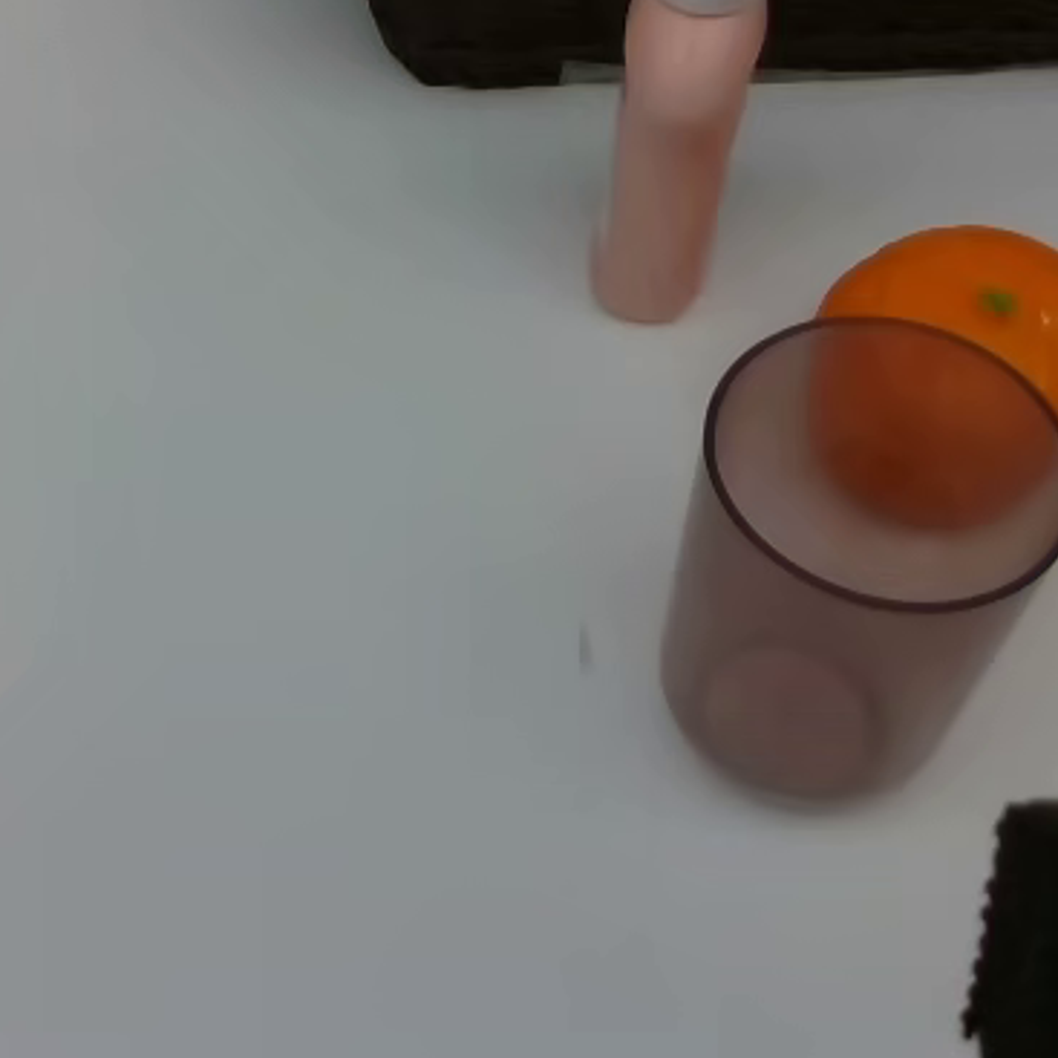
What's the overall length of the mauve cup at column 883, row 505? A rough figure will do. 4 inches.
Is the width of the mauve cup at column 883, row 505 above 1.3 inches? Yes.
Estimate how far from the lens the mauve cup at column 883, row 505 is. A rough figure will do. 15 inches.
